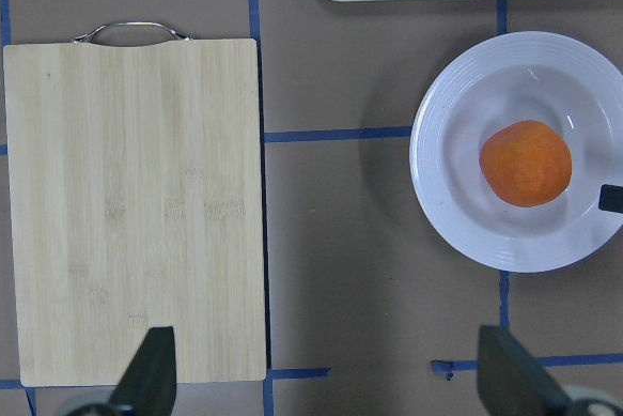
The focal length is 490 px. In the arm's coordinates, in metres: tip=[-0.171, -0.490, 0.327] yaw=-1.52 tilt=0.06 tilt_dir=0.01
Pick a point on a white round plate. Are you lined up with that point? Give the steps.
White round plate: at (548, 78)
Where the gripper would land: (296, 203)
Error right in the picture: about 0.237 m
Error up in the picture: about 0.119 m
Picture right, in the arm's axes = (cos(yaw), sin(yaw)) = (cos(-1.52), sin(-1.52)) = (0.051, -0.999)
Picture up, in the arm's axes = (-sin(yaw), cos(yaw)) = (0.999, 0.051)
Move = error right * picture right + error up * picture up = 0.237 * (0.051, -0.999) + 0.119 * (0.999, 0.051) = (0.131, -0.231) m
Goal = tip + move = (-0.171, -0.490) + (0.131, -0.231) = (-0.040, -0.721) m
Length of the move = sqrt(0.131^2 + (-0.231)^2) = 0.266 m
Lined up (within 0.02 m)? 0.266 >= 0.02, so no
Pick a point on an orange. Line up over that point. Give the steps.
Orange: at (524, 158)
Where the gripper would land: (296, 203)
Error right in the picture: about 0.194 m
Error up in the picture: about 0.045 m
Picture right, in the arm's axes = (cos(yaw), sin(yaw)) = (cos(-1.52), sin(-1.52)) = (0.051, -0.999)
Picture up, in the arm's axes = (-sin(yaw), cos(yaw)) = (0.999, 0.051)
Move = error right * picture right + error up * picture up = 0.194 * (0.051, -0.999) + 0.045 * (0.999, 0.051) = (0.055, -0.192) m
Goal = tip + move = (-0.171, -0.490) + (0.055, -0.192) = (-0.116, -0.682) m
Length of the move = sqrt(0.055^2 + (-0.192)^2) = 0.200 m
Lined up before the move (within 0.02 m)? 0.200 >= 0.02, so no
